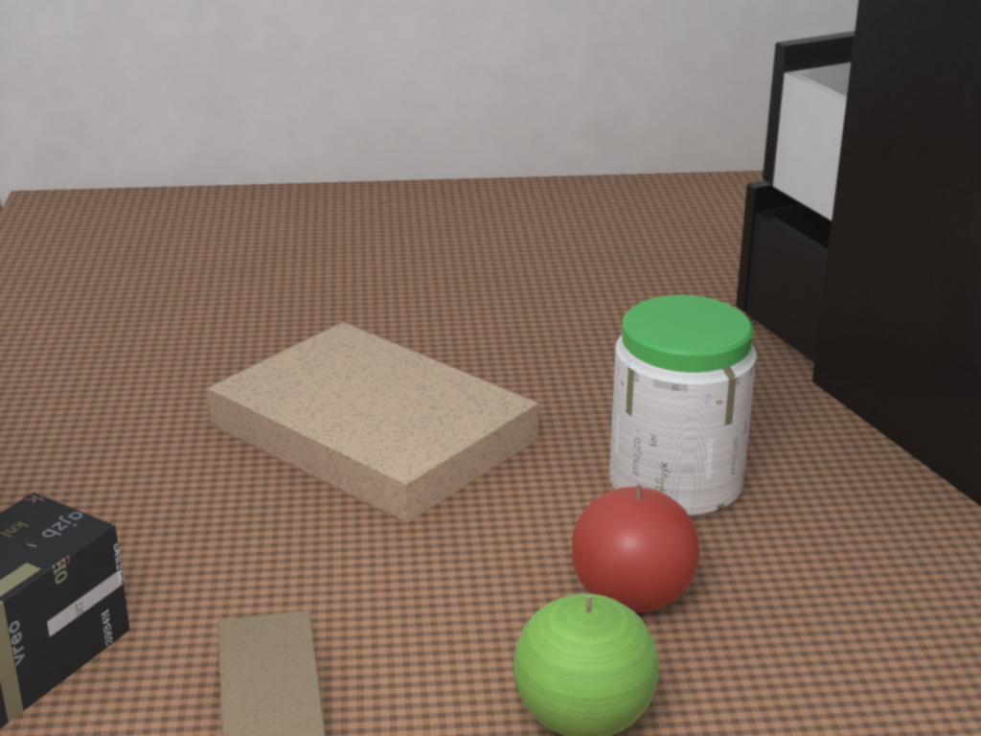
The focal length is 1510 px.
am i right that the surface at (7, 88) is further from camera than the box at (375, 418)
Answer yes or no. yes
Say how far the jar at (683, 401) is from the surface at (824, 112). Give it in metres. 0.276 meters
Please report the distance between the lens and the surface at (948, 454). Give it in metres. 1.011 meters
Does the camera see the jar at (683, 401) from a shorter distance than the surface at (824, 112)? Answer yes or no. yes
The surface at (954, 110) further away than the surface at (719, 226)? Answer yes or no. no
